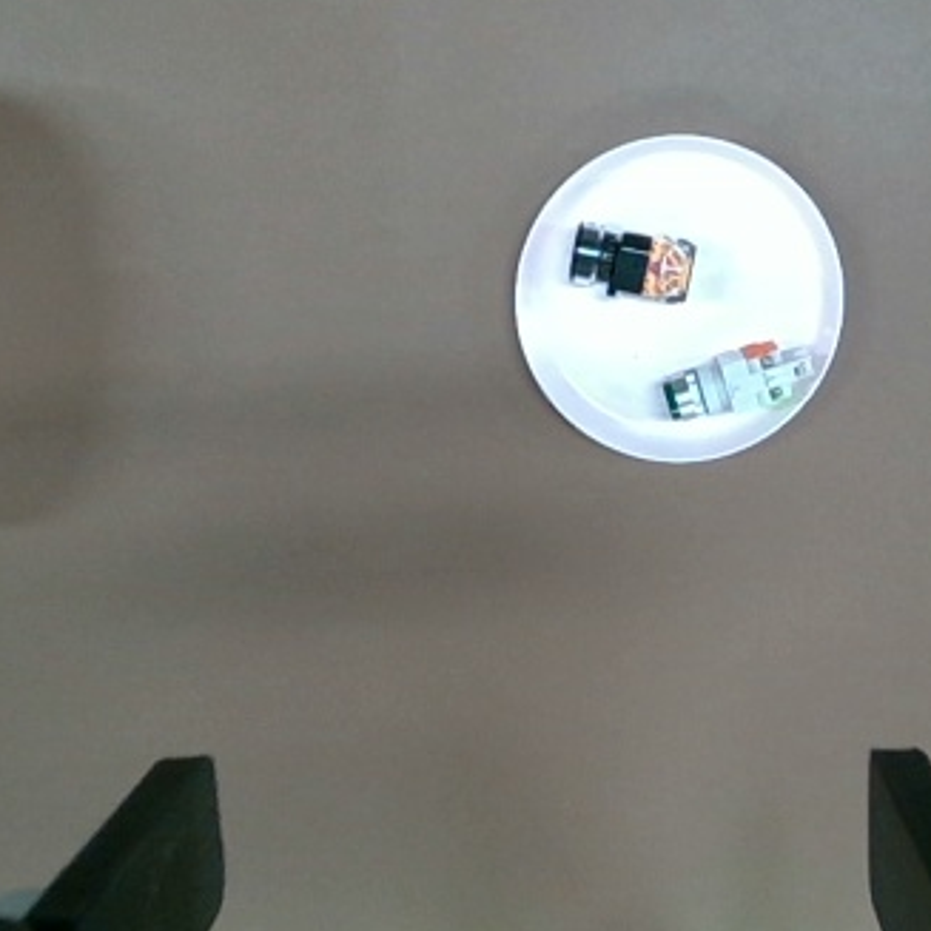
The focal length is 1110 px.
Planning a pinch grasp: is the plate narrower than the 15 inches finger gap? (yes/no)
yes

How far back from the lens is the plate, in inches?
The plate sits about 24.6 inches away.

